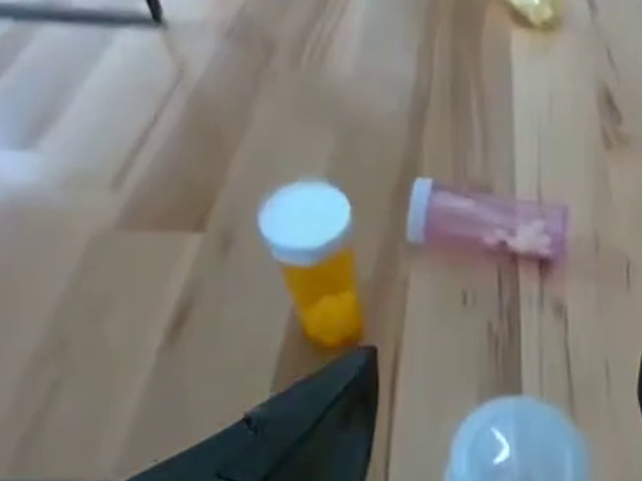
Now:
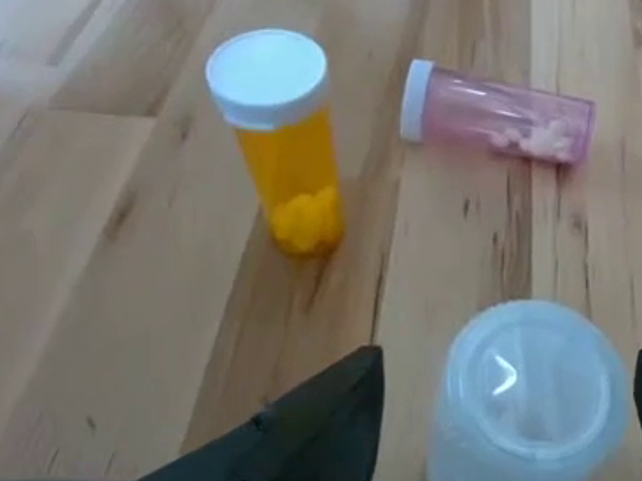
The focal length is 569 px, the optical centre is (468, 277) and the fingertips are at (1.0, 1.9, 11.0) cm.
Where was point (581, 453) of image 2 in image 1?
out of view
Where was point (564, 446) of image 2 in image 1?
out of view
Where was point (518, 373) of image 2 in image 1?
[511, 447]
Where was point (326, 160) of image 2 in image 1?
[349, 278]
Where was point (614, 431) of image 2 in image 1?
out of view
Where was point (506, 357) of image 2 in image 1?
[501, 432]
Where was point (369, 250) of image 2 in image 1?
[385, 340]
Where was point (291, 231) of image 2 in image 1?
[320, 329]
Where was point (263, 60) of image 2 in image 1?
[301, 214]
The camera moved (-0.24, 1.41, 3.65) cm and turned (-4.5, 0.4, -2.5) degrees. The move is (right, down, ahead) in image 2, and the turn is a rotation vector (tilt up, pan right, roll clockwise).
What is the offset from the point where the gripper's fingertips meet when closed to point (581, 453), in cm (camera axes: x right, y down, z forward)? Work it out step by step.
Same point in image 1: out of view, so can't triangulate
Estimated depth: about 9.4 cm
Right of the camera = (x - centre x) * depth / focal length = (581 - 468) * 9.4 / 569 = 1.9 cm
Down from the camera = (y - centre y) * depth / focal length = (453 - 277) * 9.4 / 569 = 2.9 cm
Offset = (right, down, depth) - fingertips = (1.9, 2.9, 9.4) - (1.0, 1.9, 11.0) = (0.9, 1.0, -1.6) cm
Would closing now pinch that exact spot? yes
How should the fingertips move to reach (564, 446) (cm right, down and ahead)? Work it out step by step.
Same point in image 1: out of view, so can't triangulate
Estimated depth: about 9.3 cm
Right of the camera = (x - centre x) * depth / focal length = (564 - 468) * 9.3 / 569 = 1.6 cm
Down from the camera = (y - centre y) * depth / focal length = (446 - 277) * 9.3 / 569 = 2.8 cm
Offset = (right, down, depth) - fingertips = (1.6, 2.8, 9.3) - (1.0, 1.9, 11.0) = (0.6, 0.9, -1.7) cm
Would closing now pinch that exact spot? yes
